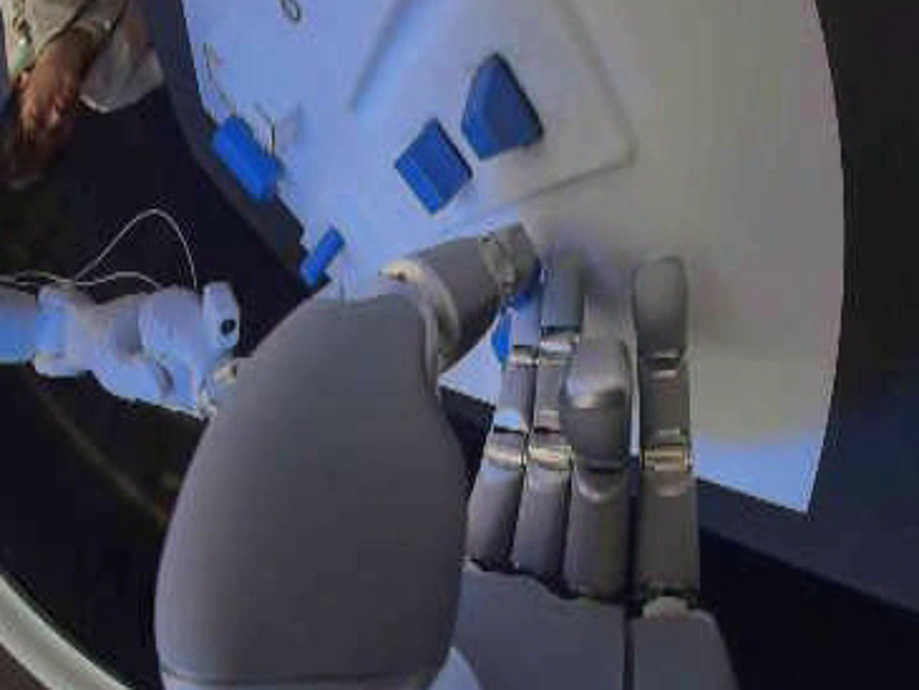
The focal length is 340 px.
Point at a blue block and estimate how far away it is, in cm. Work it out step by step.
Location: (431, 167)
Endpoints: (413, 139), (452, 195)
Span in pixels = √((452 - 413)² + (195 - 139)²) = 68 px
Actual span ≈ 2.0 cm
Distance from the camera = focal length · actual span / span in pixels = 340 · 2.0 / 68 = 10.0 cm
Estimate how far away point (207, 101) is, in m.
0.248
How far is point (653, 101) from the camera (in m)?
0.062
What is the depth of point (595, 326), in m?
0.135
